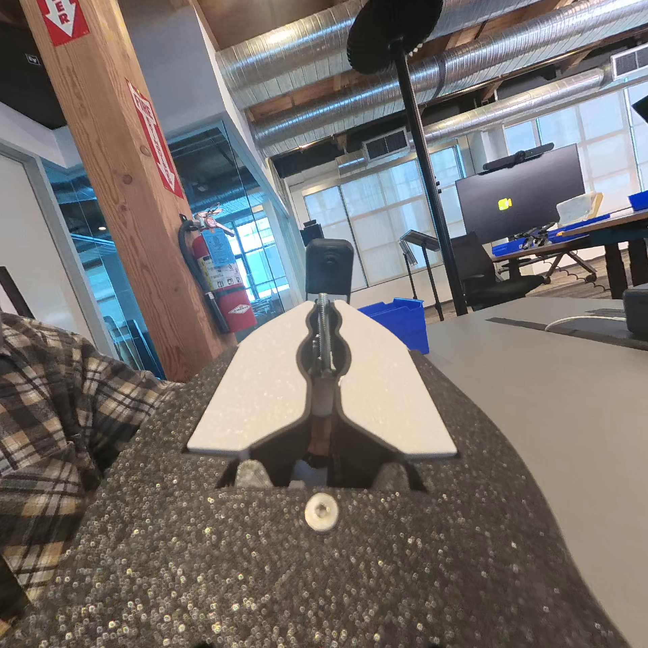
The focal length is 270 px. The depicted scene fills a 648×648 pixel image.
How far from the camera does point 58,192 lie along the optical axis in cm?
227.1

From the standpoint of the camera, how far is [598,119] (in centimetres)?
466.3

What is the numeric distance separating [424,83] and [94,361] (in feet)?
12.478

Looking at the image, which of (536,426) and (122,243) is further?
(122,243)

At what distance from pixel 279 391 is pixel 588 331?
0.526 meters

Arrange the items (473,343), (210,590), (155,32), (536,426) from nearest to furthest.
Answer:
(210,590)
(536,426)
(473,343)
(155,32)

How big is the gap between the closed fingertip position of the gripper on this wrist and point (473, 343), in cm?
46.0

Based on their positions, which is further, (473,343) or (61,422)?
(473,343)

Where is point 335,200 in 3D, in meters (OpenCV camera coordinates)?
(0.207, -2.253, 4.979)

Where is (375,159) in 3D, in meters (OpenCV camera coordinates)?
(0.769, -2.459, 4.064)

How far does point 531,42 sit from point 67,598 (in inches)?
177.93

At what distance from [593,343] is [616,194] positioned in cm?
695.7

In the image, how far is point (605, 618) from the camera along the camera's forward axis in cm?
4.2

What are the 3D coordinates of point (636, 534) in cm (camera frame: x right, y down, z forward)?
(16.7, 11.3, 14.6)

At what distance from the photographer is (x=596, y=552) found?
143 millimetres

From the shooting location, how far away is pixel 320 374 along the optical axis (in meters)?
0.130

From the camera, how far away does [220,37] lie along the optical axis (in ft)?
8.097

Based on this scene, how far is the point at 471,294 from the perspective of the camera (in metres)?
2.409

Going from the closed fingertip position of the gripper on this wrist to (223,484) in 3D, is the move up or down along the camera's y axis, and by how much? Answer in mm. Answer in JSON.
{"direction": "down", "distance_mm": 44}

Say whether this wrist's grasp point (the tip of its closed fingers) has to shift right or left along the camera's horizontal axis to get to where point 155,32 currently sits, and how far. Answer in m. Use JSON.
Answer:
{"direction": "left", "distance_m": 1.201}

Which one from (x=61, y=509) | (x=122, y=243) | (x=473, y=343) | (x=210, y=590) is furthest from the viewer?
(x=122, y=243)

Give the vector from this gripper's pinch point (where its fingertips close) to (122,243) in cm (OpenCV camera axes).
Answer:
(-55.7, -21.2, 60.8)

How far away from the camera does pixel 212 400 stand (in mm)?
75

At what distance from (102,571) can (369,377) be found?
0.068 meters

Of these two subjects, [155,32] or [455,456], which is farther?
[155,32]

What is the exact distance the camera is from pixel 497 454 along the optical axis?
6.3 centimetres

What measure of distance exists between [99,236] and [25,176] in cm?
227.0
